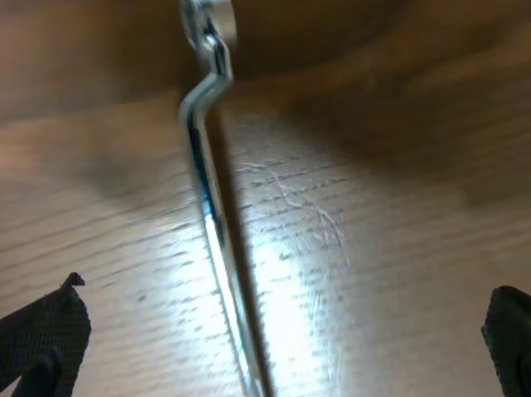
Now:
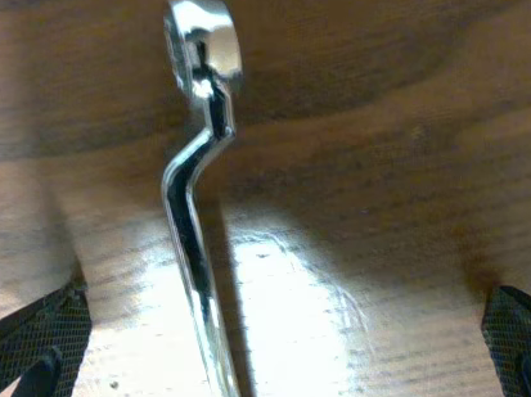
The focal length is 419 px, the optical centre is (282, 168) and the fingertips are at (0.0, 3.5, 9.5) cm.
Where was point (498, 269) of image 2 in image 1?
[446, 190]
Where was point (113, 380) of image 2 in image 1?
[140, 295]
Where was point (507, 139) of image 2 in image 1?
[441, 85]
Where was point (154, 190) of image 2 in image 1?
[173, 133]
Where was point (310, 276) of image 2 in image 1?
[296, 200]
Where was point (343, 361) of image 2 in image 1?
[325, 273]
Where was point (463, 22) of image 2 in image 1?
out of view
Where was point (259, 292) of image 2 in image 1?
[257, 215]
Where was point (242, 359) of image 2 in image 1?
[247, 273]
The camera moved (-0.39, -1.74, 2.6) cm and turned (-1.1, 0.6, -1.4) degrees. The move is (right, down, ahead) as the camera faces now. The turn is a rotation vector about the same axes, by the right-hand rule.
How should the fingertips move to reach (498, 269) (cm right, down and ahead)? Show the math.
Match in image 1: (446, 190)
Lens distortion: small
With the camera's turn undone = (446, 190) rotated by (1.1, -0.6, 1.4) degrees = (440, 186)
Parallax in y = 186 - 269 = -83 px
Pixels from centre = 186 - 168 = 18 px
Depth = (focal length * move down - pixels from centre * move ahead) / parallax = (419 * (-1.74) - 18 * 2.6) / (-83) = (-729.06 - 46.8) / (-83) = -775.86 / (-83) = 9.3 cm
Right of the camera = (x - centre x) * depth / focal length = (498 - 282) * 9.3 / 419 = 4.8 cm
Down from the camera = (y - centre y) * depth / focal length = (269 - 168) * 9.3 / 419 = 2.2 cm
From the fingertips = (right, down, depth) - fingertips = (4.8, 2.2, 9.3) - (0.0, 3.5, 9.5) = (4.8, -1.3, -0.2) cm
Between the fingers? maybe
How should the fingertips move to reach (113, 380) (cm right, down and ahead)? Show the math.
Match in image 1: (140, 295)
Lens distortion: small
With the camera's turn undone = (140, 295) rotated by (1.1, -0.6, 1.4) degrees = (133, 283)
Parallax in y = 283 - 380 = -97 px
Pixels from centre = 283 - 168 = 115 px
Depth = (focal length * move down - pixels from centre * move ahead) / parallax = (419 * (-1.74) - 115 * 2.6) / (-97) = (-729.06 - 299) / (-97) = -1028.06 / (-97) = 10.6 cm
Right of the camera = (x - centre x) * depth / focal length = (113 - 282) * 10.6 / 419 = -4.3 cm
Down from the camera = (y - centre y) * depth / focal length = (380 - 168) * 10.6 / 419 = 5.4 cm
From the fingertips = (right, down, depth) - fingertips = (-4.3, 5.4, 10.6) - (0.0, 3.5, 9.5) = (-4.3, 1.9, 1.1) cm
Between the fingers? no
